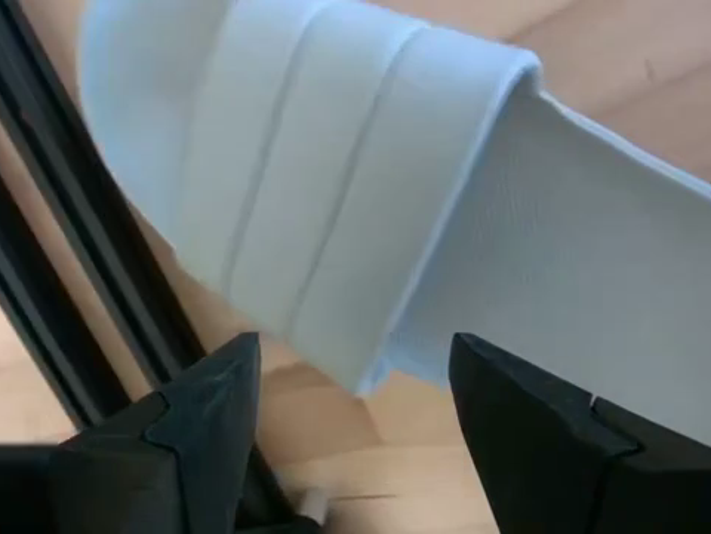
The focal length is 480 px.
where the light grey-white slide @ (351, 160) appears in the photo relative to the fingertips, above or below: above
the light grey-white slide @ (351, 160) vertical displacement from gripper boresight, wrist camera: 0.04 m up
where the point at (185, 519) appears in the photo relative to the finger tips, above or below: below
